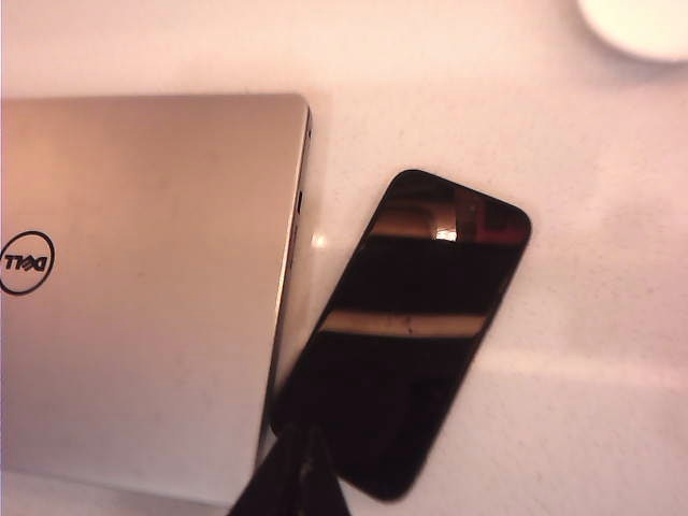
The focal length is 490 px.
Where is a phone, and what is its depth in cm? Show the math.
Location: (407, 334)
Opposite edges: (332, 295), (467, 363)
Size in pixels = √((467 − 332)² + (363 − 295)²) = 151 px
True size ≈ 7.8 cm
Depth = focal length × true size ÷ size in pixels = 490 × 7.8 ÷ 151 = 25.3 cm
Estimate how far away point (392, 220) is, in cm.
27.1
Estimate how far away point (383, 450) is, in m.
0.239
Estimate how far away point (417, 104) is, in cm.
29.6
